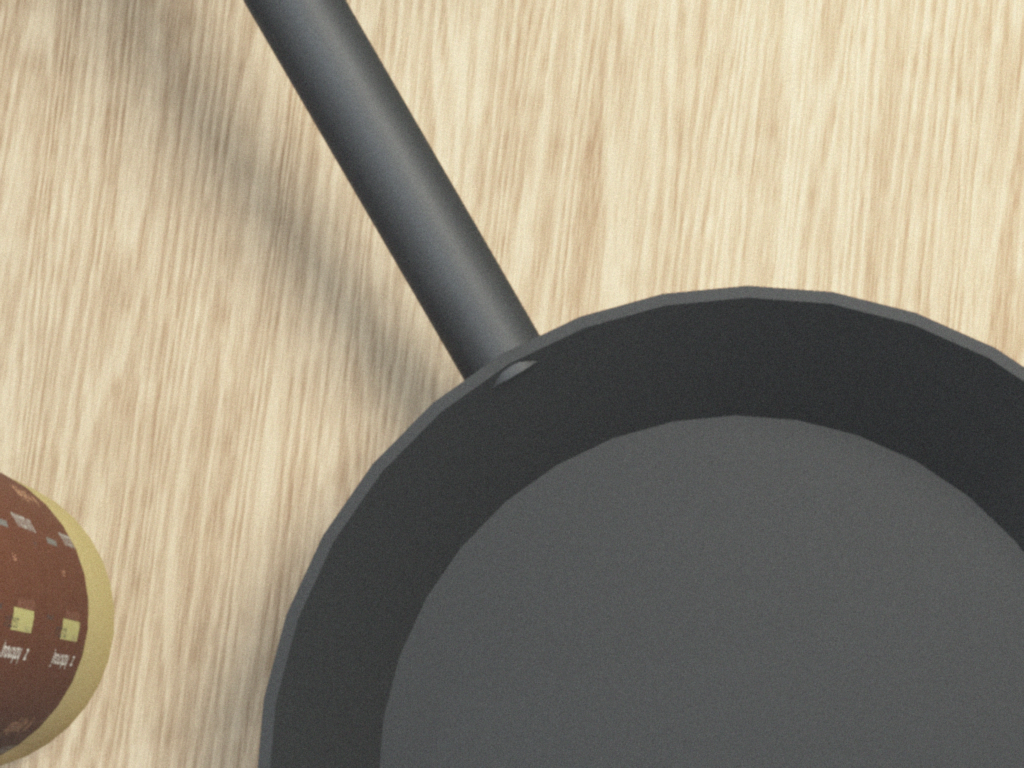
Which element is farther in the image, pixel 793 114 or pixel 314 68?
pixel 793 114

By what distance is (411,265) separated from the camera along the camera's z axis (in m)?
0.61

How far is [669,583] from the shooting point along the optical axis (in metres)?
0.64

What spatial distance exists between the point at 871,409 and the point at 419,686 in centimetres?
13.6

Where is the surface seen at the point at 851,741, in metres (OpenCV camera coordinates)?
(0.087, 0.091, 0.634)

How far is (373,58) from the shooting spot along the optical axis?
1.989 feet

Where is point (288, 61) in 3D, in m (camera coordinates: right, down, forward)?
(-0.054, -0.078, 0.604)

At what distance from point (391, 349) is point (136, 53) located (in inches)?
4.14

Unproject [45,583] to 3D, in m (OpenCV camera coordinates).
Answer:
(-0.103, 0.044, 0.548)

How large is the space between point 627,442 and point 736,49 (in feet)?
0.36

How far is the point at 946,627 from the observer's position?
0.64m

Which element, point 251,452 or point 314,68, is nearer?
point 314,68

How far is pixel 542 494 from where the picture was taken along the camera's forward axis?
2.107 ft

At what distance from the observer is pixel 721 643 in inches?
25.08

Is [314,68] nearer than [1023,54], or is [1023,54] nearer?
[314,68]

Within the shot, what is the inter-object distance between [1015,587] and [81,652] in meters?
0.24

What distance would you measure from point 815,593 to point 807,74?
5.44 inches

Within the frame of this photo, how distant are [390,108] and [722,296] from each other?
0.09m

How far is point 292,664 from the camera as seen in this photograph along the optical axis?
598 mm

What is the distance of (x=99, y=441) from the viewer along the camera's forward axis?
0.65 meters

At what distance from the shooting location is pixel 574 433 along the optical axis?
636mm
